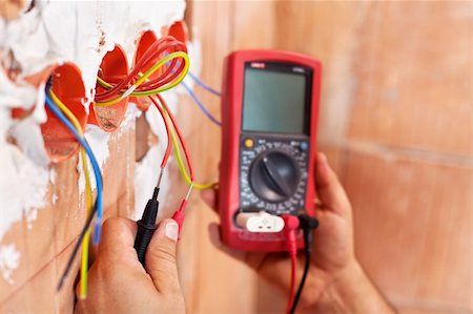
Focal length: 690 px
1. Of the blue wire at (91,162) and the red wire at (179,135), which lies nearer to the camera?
blue wire
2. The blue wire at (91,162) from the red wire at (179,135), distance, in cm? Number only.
17.4
